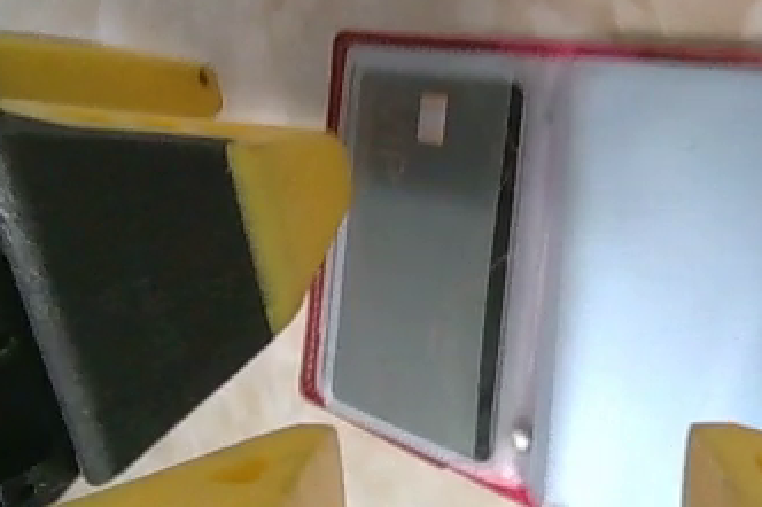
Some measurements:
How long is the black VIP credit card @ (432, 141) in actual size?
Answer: 8.7 centimetres
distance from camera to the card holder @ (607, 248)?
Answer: 18.6 centimetres
